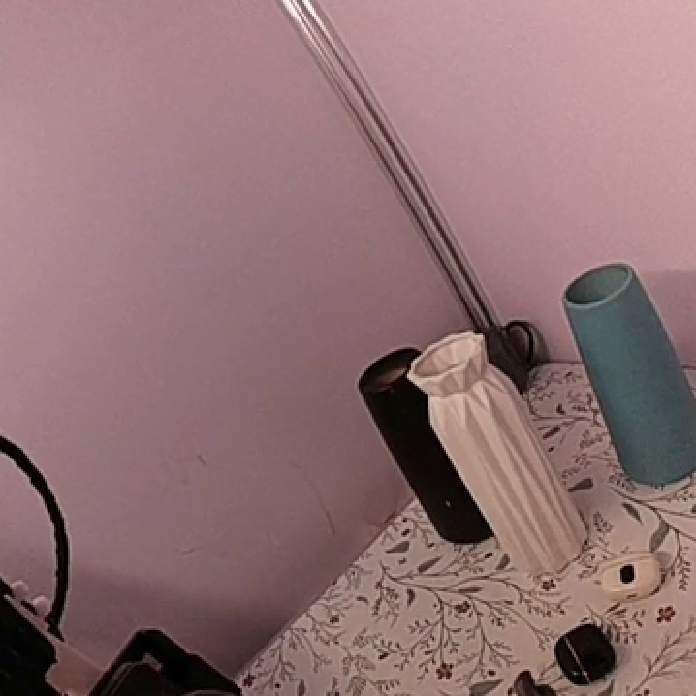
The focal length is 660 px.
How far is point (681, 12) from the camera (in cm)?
47.1
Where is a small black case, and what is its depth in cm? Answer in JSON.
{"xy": [582, 652], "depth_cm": 48.0}
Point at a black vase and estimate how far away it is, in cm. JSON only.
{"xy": [398, 406], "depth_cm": 63.3}
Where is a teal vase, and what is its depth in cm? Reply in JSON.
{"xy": [648, 404], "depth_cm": 56.2}
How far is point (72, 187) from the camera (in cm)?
65.8
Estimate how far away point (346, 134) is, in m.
0.839
